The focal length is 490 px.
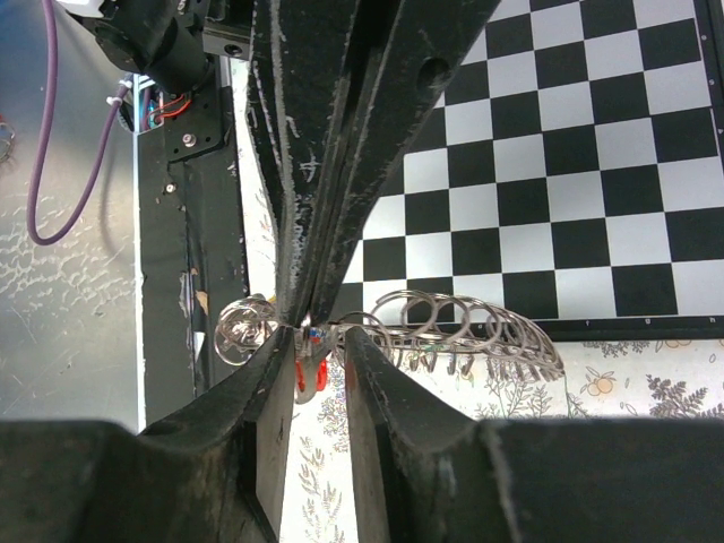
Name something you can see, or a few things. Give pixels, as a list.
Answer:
- red-tagged key (320, 377)

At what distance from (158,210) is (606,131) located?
1.359 feet

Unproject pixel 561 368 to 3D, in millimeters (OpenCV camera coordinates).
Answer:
(136, 67, 347)

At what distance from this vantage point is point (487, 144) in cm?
39.3

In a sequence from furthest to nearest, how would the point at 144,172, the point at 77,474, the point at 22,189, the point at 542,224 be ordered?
the point at 22,189, the point at 144,172, the point at 542,224, the point at 77,474

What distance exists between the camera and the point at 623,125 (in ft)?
1.206

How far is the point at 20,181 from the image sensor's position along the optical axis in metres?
0.577

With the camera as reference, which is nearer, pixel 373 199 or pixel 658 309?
pixel 373 199

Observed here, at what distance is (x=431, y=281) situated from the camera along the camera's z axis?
38.2 centimetres

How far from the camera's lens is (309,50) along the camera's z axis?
0.345 ft

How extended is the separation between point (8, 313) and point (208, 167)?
30.2cm

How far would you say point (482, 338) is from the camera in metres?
0.362

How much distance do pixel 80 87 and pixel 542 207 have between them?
0.555m

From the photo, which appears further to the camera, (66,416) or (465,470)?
(66,416)

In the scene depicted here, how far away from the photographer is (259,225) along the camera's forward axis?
462 millimetres

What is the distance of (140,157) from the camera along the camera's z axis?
1.721ft

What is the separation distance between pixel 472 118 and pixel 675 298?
7.65 inches

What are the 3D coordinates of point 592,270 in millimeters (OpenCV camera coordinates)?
(158, 0, 352)
